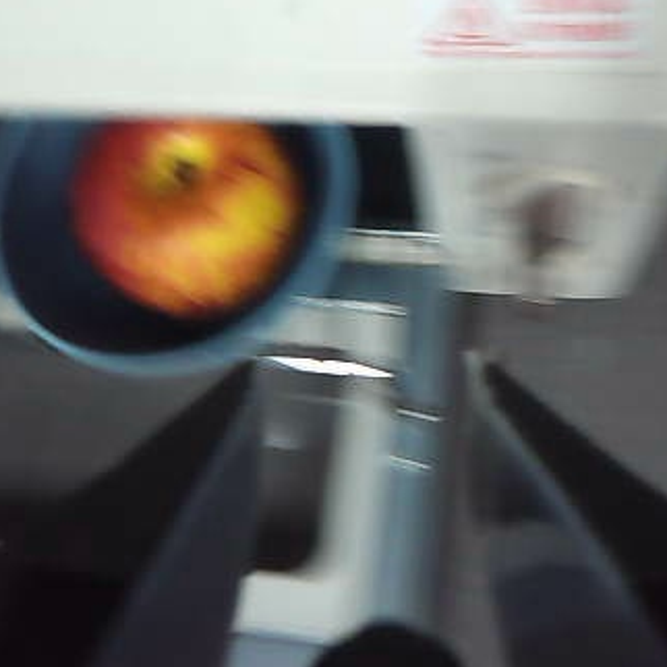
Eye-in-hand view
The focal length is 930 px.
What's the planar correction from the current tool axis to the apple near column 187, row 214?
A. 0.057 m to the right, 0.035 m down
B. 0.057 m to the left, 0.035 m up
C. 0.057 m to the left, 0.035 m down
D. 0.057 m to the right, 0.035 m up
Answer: C
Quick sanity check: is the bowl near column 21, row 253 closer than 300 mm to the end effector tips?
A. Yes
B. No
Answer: A
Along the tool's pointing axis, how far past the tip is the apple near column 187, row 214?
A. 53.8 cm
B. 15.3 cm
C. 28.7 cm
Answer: B
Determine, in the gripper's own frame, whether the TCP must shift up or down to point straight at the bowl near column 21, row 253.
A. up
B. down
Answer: B
